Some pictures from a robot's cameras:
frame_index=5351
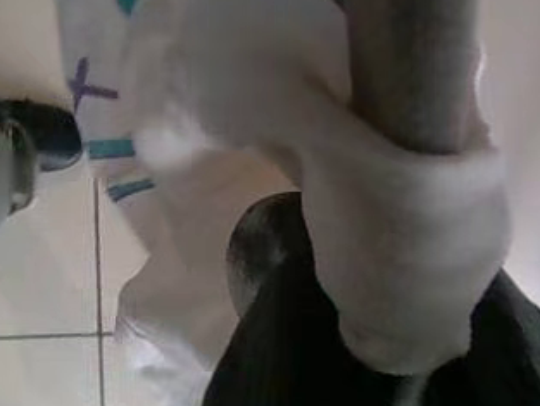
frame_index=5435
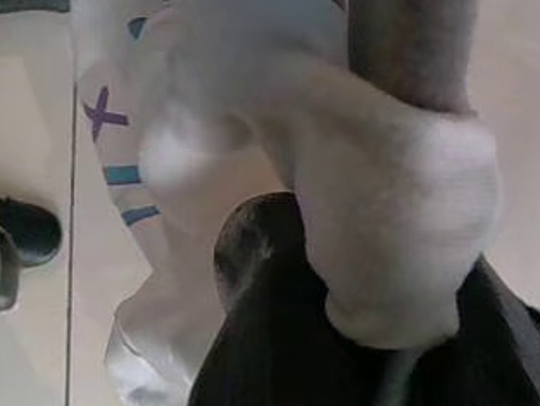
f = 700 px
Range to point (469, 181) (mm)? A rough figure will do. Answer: approximately 58 mm
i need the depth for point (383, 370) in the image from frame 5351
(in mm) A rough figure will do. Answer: approximately 63 mm
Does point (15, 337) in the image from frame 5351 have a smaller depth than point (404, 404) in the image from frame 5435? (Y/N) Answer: N
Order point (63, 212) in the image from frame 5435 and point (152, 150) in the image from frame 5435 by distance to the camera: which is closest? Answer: point (152, 150) in the image from frame 5435
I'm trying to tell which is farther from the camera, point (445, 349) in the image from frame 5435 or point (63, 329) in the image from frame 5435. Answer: point (63, 329) in the image from frame 5435
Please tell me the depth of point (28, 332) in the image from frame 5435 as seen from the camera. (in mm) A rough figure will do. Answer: approximately 765 mm
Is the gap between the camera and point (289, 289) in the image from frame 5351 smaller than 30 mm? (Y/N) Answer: N
